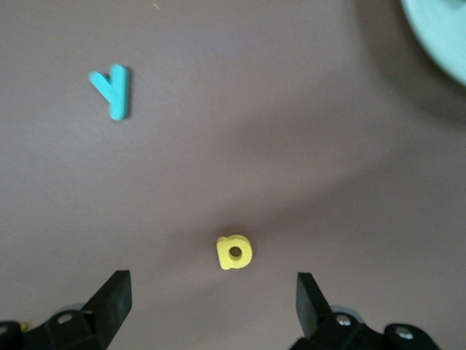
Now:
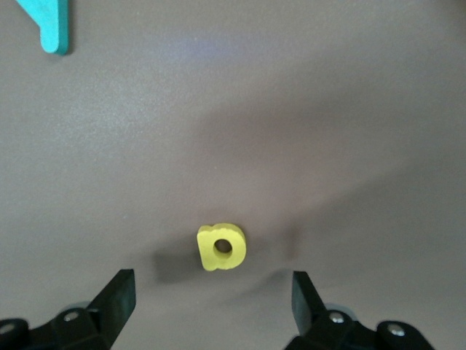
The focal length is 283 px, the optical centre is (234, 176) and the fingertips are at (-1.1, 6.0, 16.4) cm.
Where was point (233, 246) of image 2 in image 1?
[243, 251]
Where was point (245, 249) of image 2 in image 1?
[252, 253]
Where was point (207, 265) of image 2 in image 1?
[224, 265]
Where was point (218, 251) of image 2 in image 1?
[232, 255]
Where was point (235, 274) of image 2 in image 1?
[244, 271]
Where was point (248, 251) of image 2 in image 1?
[253, 254]
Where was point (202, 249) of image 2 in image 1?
[220, 254]
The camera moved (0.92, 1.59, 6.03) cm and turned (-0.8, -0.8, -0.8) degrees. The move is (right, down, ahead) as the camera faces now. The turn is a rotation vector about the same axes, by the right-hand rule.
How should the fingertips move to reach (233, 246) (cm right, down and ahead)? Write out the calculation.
In image 1: (243, 251)
Lens distortion: small
Without the rotation = (243, 251) rotated by (0.8, 0.8, 0.8) degrees = (246, 247)
Disparity in x = 246 - 233 = 13 px
Pixels from centre = 246 - 234 = 12 px
Depth = (focal length × move right - pixels from centre × move ahead) / disparity = (283 × 0.92 - 12 × 6.03) / 13 = (260.36 - 72.36) / 13 = 188 / 13 = 14.5 cm
Right of the camera = (x - centre x) × depth / focal length = (233 - 234) × 14.5 / 283 = -0.1 cm
Down from the camera = (y - centre y) × depth / focal length = (246 - 176) × 14.5 / 283 = 3.6 cm
From the fingertips = (right, down, depth) - fingertips = (-0.1, 3.6, 14.5) - (-1.1, 6.0, 16.4) = (1.0, -2.4, -1.9) cm
If I closed now, would that point be between the fingertips? no
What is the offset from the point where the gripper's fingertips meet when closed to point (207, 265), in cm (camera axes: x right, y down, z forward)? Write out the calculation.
In image 1: (224, 265)
Lens distortion: small
Without the rotation = (224, 265) rotated by (0.8, 0.8, 0.8) degrees = (227, 261)
Disparity in x = 227 - 207 = 20 px
Pixels from centre = 227 - 234 = -7 px
Depth = (focal length × move right - pixels from centre × move ahead) / disparity = (283 × 0.92 - (-7) × 6.03) / 20 = (260.36 - (-42.21)) / 20 = 302.57 / 20 = 15.1 cm
Right of the camera = (x - centre x) × depth / focal length = (207 - 234) × 15.1 / 283 = -1.4 cm
Down from the camera = (y - centre y) × depth / focal length = (265 - 176) × 15.1 / 283 = 4.7 cm
From the fingertips = (right, down, depth) - fingertips = (-1.4, 4.7, 15.1) - (-1.1, 6.0, 16.4) = (-0.3, -1.3, -1.3) cm
If I closed now, would that point be between the fingertips? maybe
